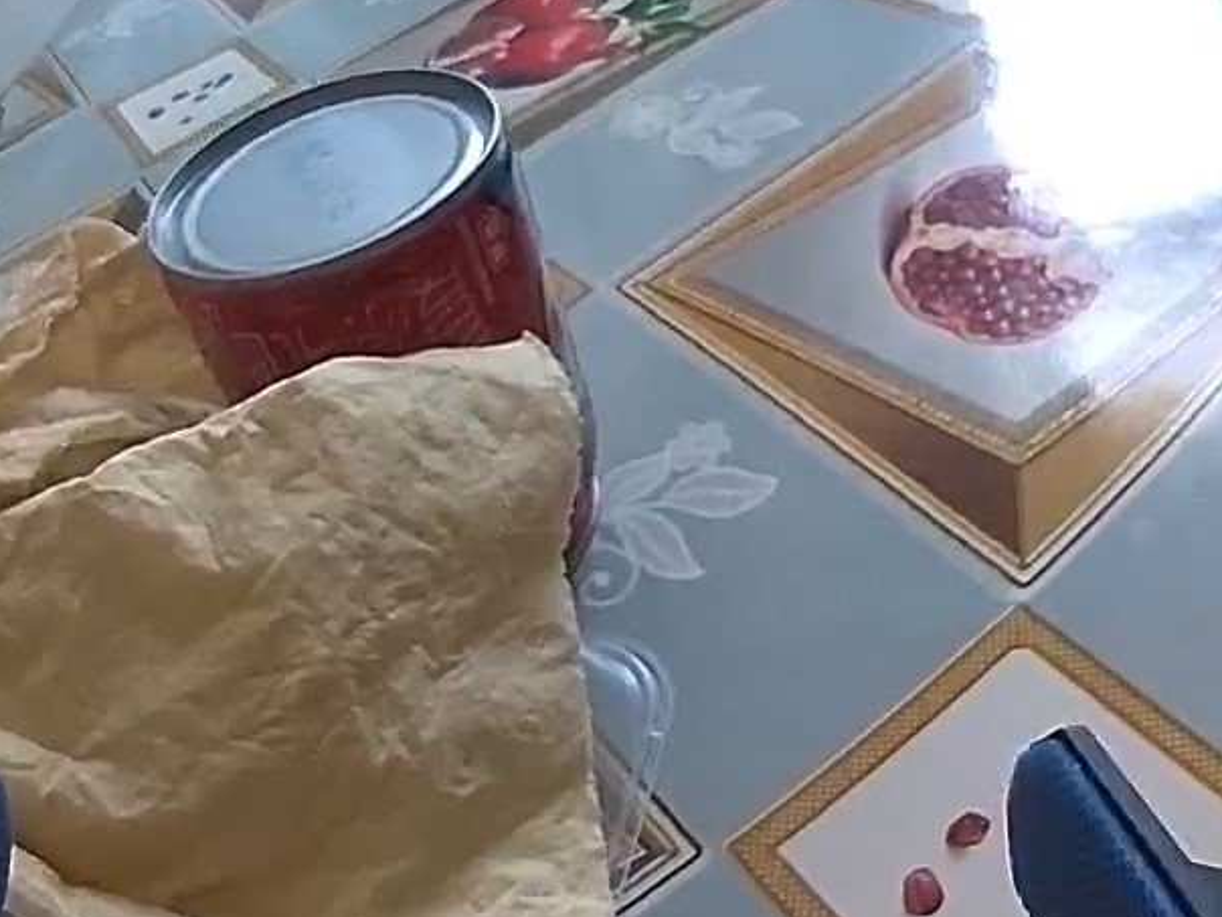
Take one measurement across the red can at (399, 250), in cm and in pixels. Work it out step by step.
True span ≈ 5.9 cm
Endpoints: (181, 312), (531, 214)
Span in pixels = √((531 − 181)² + (312 − 214)²) = 363 px
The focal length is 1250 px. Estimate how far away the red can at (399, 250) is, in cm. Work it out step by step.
Distance = focal length × true span ÷ span in pixels = 1250 × 5.9 ÷ 363 = 20.3 cm
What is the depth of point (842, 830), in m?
0.189
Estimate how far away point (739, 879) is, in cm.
19.0
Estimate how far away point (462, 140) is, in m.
0.201
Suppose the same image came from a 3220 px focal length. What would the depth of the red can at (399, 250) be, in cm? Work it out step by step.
Distance = focal length × true span ÷ span in pixels = 3220 × 5.9 ÷ 363 = 52.3 cm
